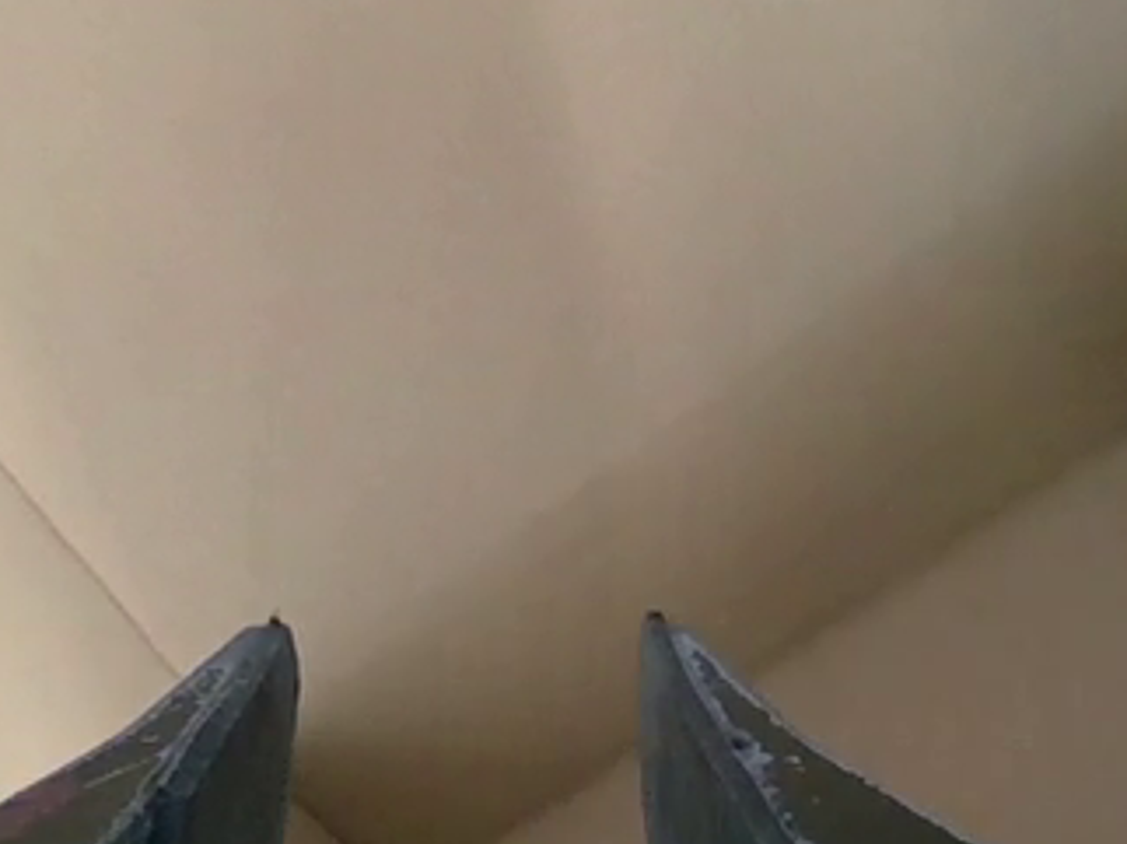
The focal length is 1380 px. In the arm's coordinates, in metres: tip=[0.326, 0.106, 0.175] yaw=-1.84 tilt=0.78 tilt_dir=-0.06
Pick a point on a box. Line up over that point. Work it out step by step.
Box: pixel (449, 141)
Going straight down, the gripper lands at: (623, 475)
Error right in the picture ≈ -0.037 m
Error up in the picture ≈ 0.072 m
Picture right, in the arm's axes = (cos(yaw), sin(yaw)) = (cos(-1.84), sin(-1.84)) = (-0.266, -0.964)
Picture up, in the arm's axes = (-sin(yaw), cos(yaw)) = (0.964, -0.266)
Move = error right · picture right + error up · picture up = -0.037 · (-0.266, -0.964) + 0.072 · (0.964, -0.266) = (0.079, 0.017) m
New position = tip + move = (0.326, 0.106) + (0.079, 0.017) = (0.405, 0.123) m
Distance to move = √(0.079² + 0.017²) = 0.081 m
Lined up before moving (within 0.02 m)? 0.081 ≥ 0.02, so no
